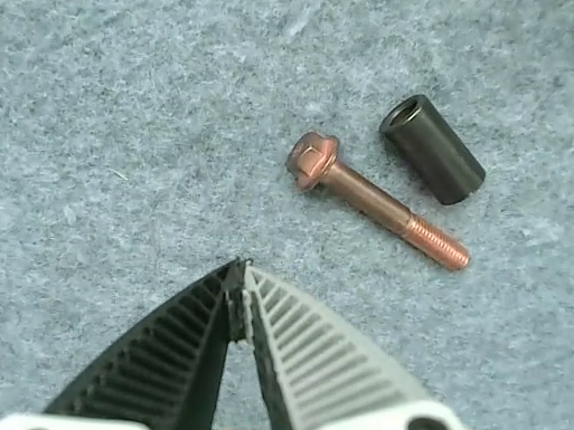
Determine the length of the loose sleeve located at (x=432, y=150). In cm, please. 3.7 cm.
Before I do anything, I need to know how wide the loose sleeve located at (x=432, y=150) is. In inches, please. 0.7 in.
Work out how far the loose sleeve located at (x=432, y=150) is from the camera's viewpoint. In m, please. 0.158 m.
